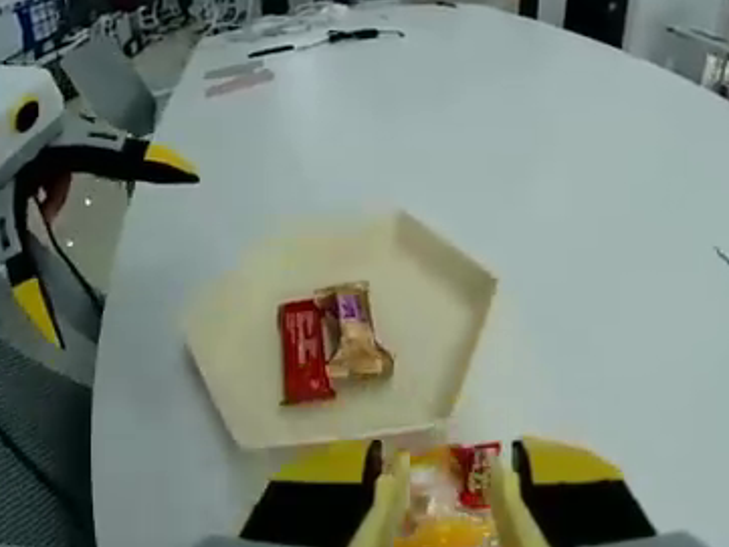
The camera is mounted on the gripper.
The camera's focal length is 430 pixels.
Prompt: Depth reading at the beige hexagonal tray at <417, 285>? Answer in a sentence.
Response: The beige hexagonal tray at <417, 285> lies at roughly 324 mm from the camera.

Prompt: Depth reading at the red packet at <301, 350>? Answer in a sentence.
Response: The red packet at <301, 350> lies at roughly 275 mm from the camera.

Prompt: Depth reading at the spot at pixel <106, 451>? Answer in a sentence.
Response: The spot at pixel <106, 451> lies at roughly 246 mm from the camera.

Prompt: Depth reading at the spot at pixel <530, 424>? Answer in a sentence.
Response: The spot at pixel <530, 424> lies at roughly 235 mm from the camera.

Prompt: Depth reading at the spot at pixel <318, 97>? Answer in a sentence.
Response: The spot at pixel <318, 97> lies at roughly 679 mm from the camera.

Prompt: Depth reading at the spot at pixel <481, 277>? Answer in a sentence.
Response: The spot at pixel <481, 277> lies at roughly 291 mm from the camera.

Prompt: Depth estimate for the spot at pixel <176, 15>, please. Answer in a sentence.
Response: The distance from the camera to the spot at pixel <176, 15> is 5152 mm.

